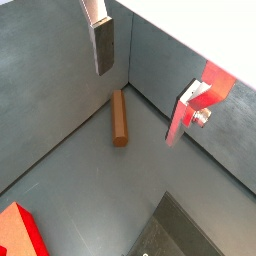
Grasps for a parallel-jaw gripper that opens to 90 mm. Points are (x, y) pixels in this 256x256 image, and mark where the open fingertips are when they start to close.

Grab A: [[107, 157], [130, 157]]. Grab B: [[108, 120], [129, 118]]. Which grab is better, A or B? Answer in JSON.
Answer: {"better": "B", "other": "misses"}

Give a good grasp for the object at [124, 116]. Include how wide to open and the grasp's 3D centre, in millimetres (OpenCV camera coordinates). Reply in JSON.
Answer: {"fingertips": [[106, 121], [130, 119]], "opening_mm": 54, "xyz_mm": [-14, -14, 353]}

